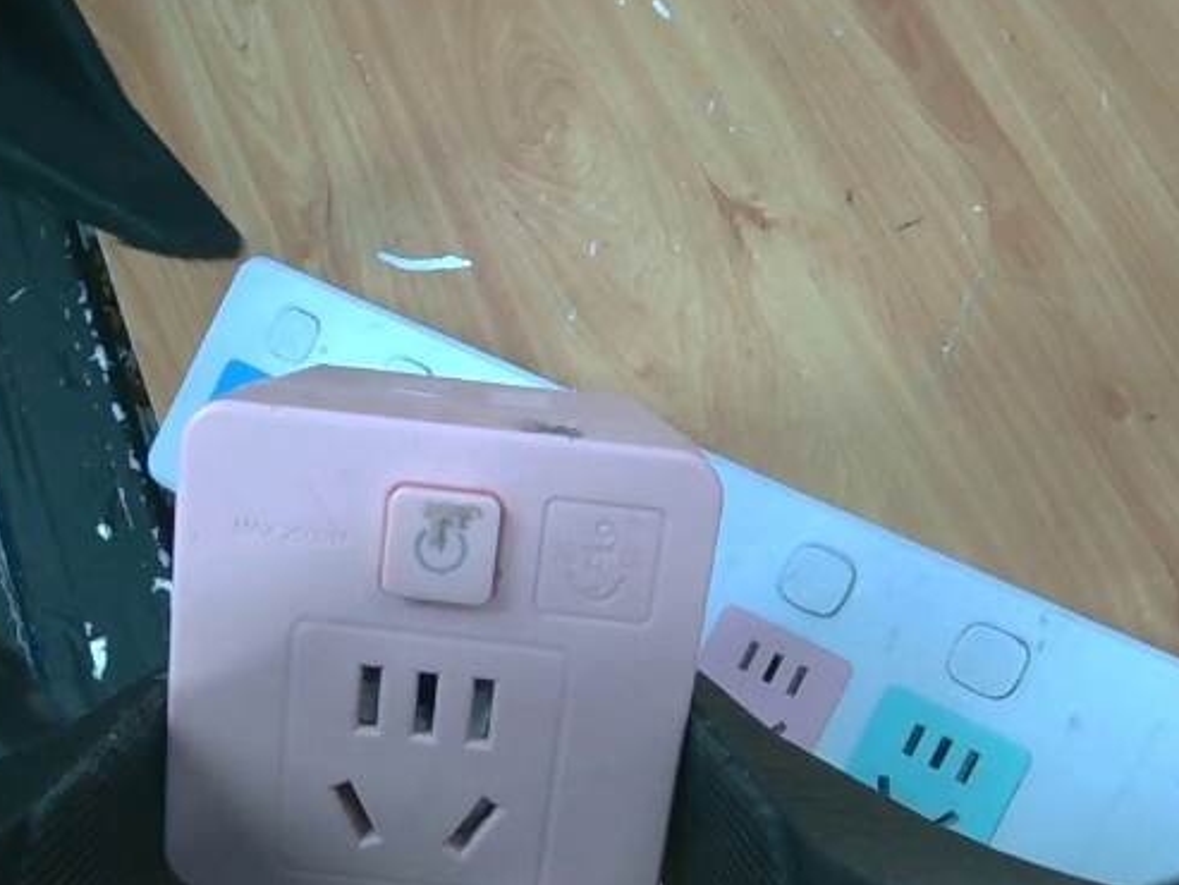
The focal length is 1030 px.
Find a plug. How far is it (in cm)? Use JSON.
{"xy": [448, 532], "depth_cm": 10.8}
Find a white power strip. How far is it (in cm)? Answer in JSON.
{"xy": [1125, 754], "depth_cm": 22.2}
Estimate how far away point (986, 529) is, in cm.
26.5
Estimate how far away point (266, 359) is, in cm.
31.2
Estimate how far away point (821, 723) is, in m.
0.244
